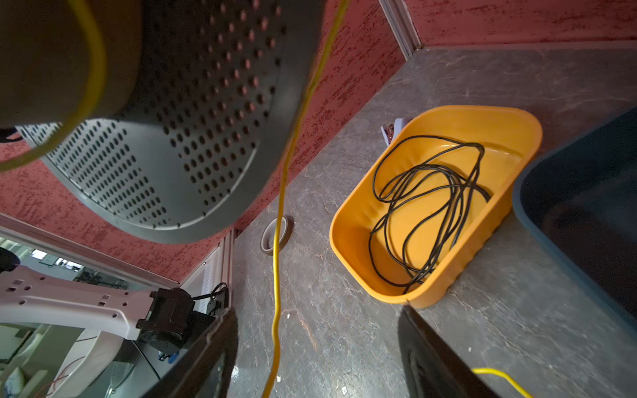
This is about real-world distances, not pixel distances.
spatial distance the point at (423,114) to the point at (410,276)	21.7 cm
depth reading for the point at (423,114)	33.1 cm
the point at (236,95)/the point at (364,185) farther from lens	the point at (364,185)
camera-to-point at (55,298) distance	33.3 cm
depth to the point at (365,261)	32.7 cm
